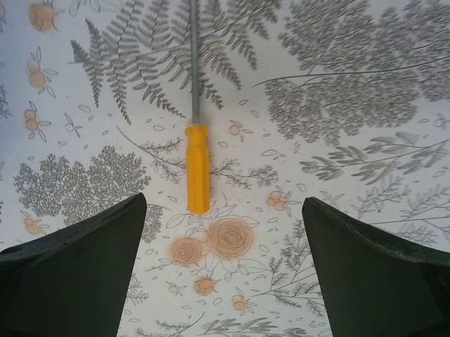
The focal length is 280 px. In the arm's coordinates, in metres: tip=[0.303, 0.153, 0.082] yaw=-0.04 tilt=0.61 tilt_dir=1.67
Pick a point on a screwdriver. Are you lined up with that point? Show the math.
Screwdriver: pixel (197, 150)
Spot straight below the gripper: (233, 168)
Gap right in the picture ≈ -0.026 m
Gap up in the picture ≈ 0.016 m
Picture right, in the arm's axes = (cos(yaw), sin(yaw)) = (cos(-0.04), sin(-0.04)) = (0.999, -0.040)
Picture up, in the arm's axes = (-sin(yaw), cos(yaw)) = (0.040, 0.999)
Move = gap right × picture right + gap up × picture up = -0.026 × (0.999, -0.040) + 0.016 × (0.040, 0.999) = (-0.025, 0.017) m
New position = tip + move = (0.303, 0.153) + (-0.025, 0.017) = (0.278, 0.170) m
Length of the move = √((-0.025)² + 0.017²) = 0.030 m
Lined up (within 0.02 m)? 0.030 ≥ 0.02, so no
